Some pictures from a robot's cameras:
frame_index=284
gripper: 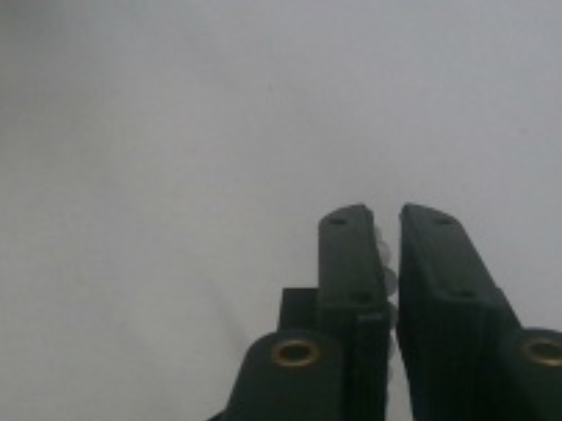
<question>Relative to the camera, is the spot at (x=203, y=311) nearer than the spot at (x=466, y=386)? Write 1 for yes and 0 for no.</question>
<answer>0</answer>
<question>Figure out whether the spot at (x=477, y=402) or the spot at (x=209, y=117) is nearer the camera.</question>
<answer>the spot at (x=477, y=402)</answer>
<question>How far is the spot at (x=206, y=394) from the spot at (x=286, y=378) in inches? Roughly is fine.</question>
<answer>about 6 inches</answer>
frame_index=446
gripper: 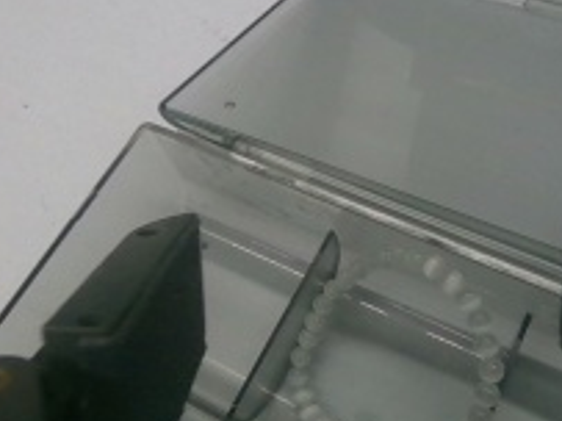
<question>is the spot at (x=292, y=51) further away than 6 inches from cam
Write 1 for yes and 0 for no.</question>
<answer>1</answer>
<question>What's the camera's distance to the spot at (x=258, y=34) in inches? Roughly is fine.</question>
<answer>about 10 inches</answer>
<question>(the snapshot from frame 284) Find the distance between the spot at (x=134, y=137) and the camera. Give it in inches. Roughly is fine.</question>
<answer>about 10 inches</answer>
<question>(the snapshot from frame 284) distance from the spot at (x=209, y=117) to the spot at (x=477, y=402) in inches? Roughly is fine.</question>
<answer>about 8 inches</answer>
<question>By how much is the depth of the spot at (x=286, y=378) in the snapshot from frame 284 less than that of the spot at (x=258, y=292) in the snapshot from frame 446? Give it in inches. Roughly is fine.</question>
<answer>5 inches</answer>
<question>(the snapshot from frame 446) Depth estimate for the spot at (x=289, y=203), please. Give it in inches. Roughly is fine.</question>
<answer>about 7 inches</answer>
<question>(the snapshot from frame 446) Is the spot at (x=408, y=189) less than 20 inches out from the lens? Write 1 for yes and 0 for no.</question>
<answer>1</answer>
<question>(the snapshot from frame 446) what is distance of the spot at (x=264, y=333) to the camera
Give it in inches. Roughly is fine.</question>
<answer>about 7 inches</answer>
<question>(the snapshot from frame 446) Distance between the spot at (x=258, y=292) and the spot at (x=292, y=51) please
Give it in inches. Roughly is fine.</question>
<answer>about 4 inches</answer>
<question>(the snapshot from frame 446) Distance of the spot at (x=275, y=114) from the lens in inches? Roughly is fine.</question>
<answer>about 9 inches</answer>
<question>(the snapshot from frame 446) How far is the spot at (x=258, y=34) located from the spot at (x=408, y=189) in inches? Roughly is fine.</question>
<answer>about 4 inches</answer>
